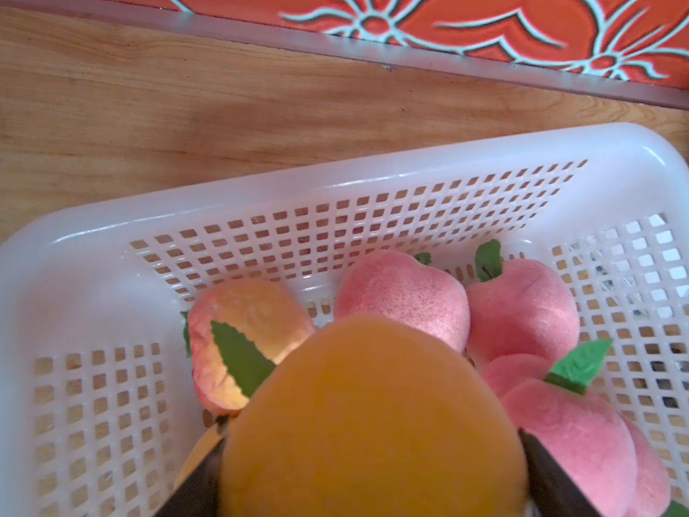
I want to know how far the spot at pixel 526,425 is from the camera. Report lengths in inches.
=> 6.0
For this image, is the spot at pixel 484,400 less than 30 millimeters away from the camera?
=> no
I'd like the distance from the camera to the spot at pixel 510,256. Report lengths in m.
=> 0.281
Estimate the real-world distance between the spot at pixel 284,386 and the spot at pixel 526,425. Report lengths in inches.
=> 4.9
